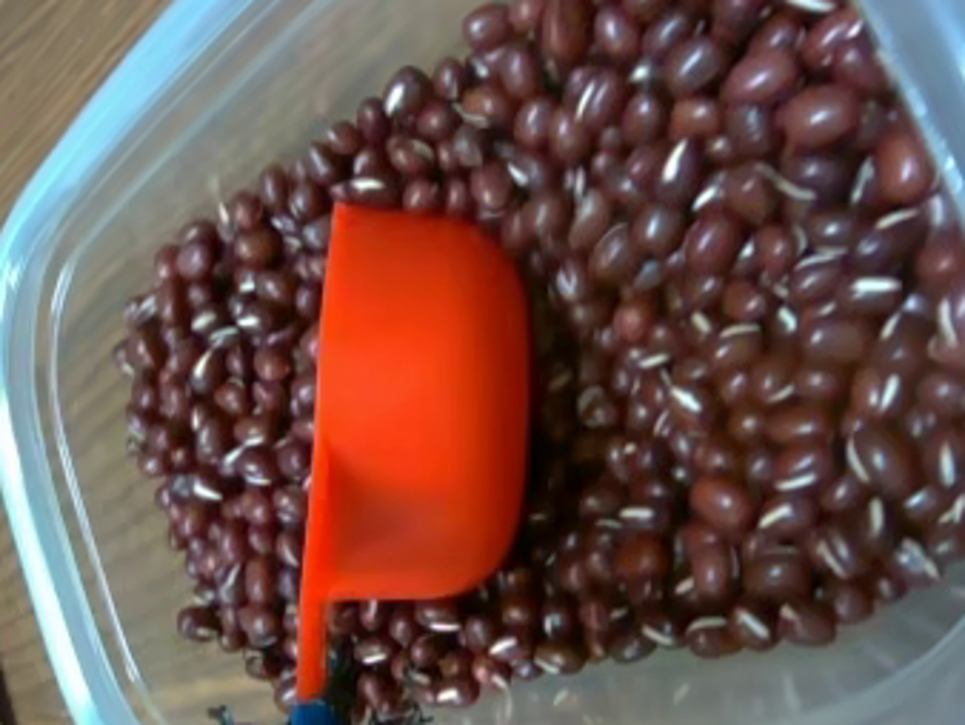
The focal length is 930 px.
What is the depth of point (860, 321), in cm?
10.3
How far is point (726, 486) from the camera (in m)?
0.115
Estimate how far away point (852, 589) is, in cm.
10.7
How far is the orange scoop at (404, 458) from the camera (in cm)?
12.5
